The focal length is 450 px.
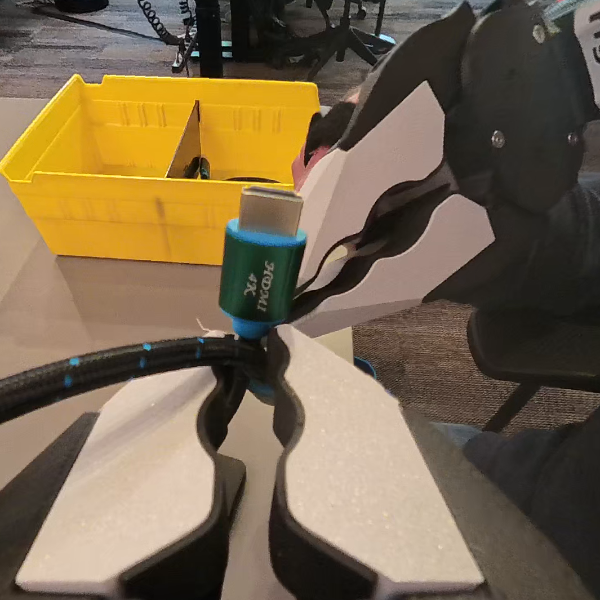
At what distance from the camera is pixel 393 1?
362.7 cm

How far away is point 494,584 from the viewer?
0.197 feet

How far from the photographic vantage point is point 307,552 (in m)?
0.063

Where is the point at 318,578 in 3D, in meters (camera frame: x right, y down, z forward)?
(0.003, 0.042, 0.063)

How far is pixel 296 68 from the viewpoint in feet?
8.855

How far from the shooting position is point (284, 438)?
101mm

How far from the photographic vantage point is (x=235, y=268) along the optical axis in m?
0.109

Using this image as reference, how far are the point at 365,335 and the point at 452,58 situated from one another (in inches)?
47.17

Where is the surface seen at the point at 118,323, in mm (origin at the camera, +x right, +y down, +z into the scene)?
(-175, 25, 418)

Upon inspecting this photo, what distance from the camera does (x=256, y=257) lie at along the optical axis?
106mm

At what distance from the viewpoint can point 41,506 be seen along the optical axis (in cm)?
6.5

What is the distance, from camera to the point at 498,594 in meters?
0.059

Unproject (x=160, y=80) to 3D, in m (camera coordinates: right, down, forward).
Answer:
(-0.165, -0.244, 0.550)
